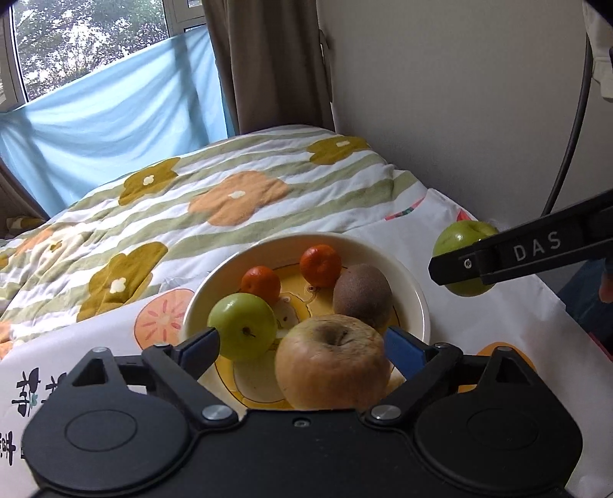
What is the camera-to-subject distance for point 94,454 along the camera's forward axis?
0.04 m

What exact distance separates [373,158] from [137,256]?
0.73 m

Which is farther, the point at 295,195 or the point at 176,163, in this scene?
the point at 176,163

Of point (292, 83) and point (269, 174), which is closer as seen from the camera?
point (269, 174)

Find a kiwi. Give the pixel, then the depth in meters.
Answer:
(362, 293), 0.224 meters

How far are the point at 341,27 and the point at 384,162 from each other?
0.73 meters

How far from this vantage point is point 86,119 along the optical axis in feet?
3.29

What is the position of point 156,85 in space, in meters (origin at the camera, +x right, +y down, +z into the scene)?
(-0.729, -0.906, 1.084)

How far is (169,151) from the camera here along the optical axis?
1324 mm

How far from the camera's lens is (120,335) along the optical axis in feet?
0.87

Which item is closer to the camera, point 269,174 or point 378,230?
point 378,230

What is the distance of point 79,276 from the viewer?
0.66m

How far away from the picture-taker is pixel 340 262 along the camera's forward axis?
0.880ft

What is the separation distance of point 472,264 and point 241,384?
18.6 centimetres

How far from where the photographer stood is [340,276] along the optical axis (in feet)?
0.82

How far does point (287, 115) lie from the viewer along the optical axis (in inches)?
51.62

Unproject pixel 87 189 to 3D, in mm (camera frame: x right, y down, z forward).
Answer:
(-1180, -421, 1205)

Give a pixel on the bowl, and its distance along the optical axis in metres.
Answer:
(418, 303), 0.217 metres

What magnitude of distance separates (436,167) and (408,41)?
17.84 inches
